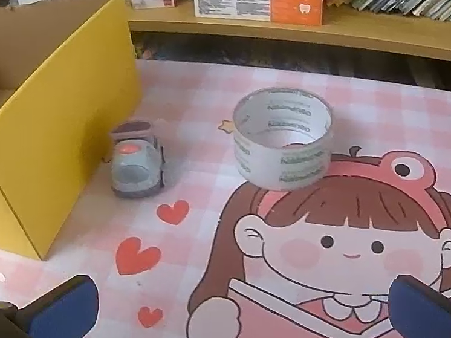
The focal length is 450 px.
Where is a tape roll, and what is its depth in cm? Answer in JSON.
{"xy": [284, 127], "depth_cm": 41.0}
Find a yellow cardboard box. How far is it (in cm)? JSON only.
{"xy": [45, 75], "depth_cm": 29.2}
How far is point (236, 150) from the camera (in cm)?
36.1
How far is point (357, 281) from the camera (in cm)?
29.4
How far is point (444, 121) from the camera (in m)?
0.413
